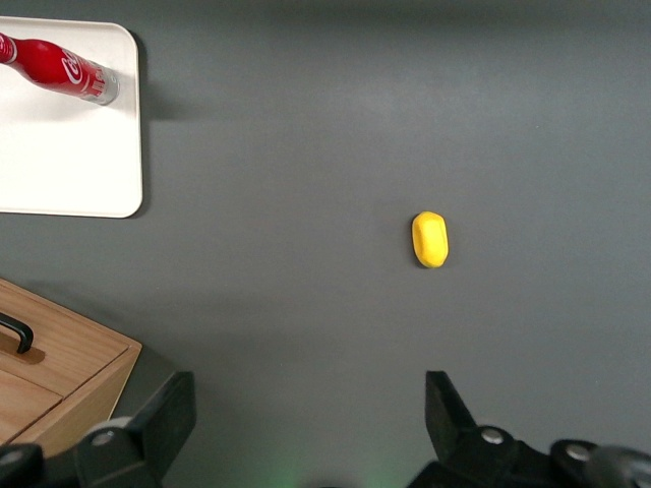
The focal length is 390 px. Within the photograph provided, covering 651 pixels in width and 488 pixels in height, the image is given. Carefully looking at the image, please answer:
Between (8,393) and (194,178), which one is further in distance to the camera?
(194,178)

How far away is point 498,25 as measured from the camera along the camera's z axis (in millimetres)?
544

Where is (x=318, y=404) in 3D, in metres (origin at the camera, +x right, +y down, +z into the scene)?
(-0.019, 0.263, 0.642)

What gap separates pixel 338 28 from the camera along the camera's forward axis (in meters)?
0.542

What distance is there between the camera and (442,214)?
589mm

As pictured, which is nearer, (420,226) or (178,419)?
(178,419)

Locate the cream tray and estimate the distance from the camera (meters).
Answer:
(62,163), 0.568 meters

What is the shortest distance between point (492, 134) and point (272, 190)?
334 mm

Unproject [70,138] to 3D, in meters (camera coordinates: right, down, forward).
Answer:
(-0.377, -0.153, 0.563)

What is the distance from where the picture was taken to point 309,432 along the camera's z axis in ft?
2.138

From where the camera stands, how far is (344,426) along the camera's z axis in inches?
25.62

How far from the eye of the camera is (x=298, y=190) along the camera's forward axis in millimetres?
580

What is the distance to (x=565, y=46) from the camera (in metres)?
0.550

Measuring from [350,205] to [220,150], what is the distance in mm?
206

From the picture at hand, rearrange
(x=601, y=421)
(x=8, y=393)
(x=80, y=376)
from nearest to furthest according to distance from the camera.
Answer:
(x=8, y=393) < (x=80, y=376) < (x=601, y=421)

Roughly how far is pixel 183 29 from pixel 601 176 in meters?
0.643

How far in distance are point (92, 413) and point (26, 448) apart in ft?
1.725

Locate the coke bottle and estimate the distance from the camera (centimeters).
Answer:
(60, 68), 43.9 centimeters

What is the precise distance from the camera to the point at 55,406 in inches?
17.16
